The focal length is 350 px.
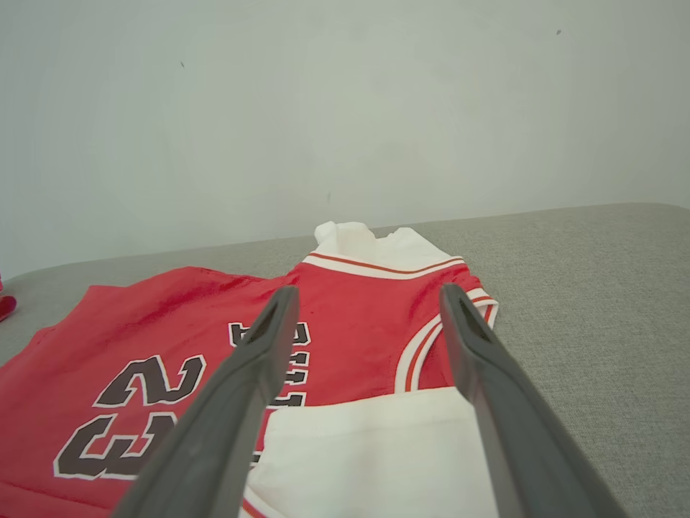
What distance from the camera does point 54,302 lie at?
1.437ft

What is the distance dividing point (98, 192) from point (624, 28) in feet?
3.037

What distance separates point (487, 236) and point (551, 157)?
0.287m

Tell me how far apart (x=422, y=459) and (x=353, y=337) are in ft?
0.353

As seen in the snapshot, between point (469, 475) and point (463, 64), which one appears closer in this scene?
point (469, 475)

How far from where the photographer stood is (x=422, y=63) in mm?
536

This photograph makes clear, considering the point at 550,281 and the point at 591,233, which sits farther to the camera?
the point at 591,233

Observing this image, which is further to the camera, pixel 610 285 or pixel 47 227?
pixel 47 227

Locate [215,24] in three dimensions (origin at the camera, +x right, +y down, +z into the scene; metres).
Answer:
(-0.192, -0.350, 0.566)

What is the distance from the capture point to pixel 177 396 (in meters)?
0.249

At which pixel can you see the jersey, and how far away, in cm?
(159, 316), 33.9 cm

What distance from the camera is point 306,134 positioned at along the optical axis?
24.03 inches

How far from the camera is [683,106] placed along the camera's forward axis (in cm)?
48.7

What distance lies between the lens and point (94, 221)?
2.490ft

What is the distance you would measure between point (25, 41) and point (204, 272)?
59.6 centimetres

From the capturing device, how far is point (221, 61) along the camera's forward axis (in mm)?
587

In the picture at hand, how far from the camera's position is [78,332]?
0.329 m

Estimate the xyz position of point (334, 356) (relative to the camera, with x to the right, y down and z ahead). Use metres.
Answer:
(-0.007, 0.069, 0.247)
